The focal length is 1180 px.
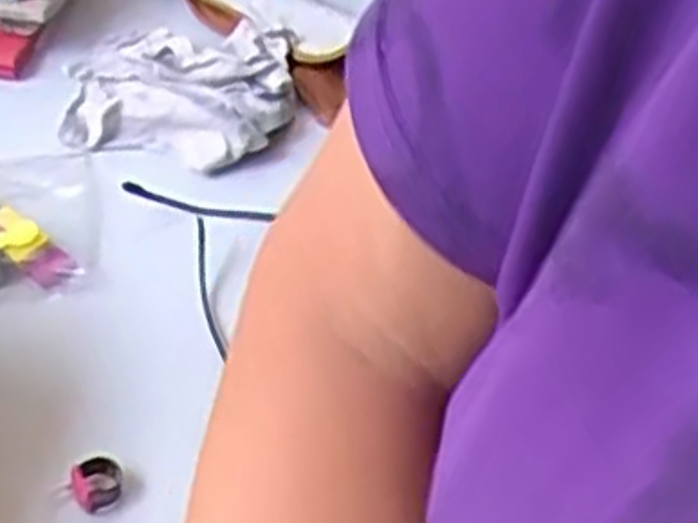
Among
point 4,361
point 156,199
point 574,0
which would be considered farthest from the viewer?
point 156,199

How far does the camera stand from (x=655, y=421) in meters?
0.21

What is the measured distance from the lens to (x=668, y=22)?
8.78 inches

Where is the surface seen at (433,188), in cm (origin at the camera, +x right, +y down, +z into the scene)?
(1.9, -1.7, 27.2)

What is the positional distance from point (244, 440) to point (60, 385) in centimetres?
29.1

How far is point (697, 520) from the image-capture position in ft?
0.68

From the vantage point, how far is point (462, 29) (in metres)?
0.26

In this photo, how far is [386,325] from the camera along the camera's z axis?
0.29 meters

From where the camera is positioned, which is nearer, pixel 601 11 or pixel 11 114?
pixel 601 11

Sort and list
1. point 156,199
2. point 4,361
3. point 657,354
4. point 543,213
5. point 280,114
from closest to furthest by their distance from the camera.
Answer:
point 657,354 → point 543,213 → point 4,361 → point 156,199 → point 280,114

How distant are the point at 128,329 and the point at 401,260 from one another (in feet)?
1.16

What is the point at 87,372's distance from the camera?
0.59 meters

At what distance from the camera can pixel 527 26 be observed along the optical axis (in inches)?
9.58

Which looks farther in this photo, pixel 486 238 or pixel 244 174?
pixel 244 174

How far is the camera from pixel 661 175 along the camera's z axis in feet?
0.66

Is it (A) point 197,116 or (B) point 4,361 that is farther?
(A) point 197,116

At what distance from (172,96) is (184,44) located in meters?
0.05

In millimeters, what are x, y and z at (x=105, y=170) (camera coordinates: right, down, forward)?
(-145, -54, 698)

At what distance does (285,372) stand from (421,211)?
2.34 inches

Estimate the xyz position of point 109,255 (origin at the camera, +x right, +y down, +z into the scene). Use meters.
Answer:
(-0.129, -0.003, 0.633)

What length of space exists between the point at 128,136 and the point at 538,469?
51.7 centimetres

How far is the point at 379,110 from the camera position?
0.28m

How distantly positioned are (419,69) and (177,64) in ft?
1.58
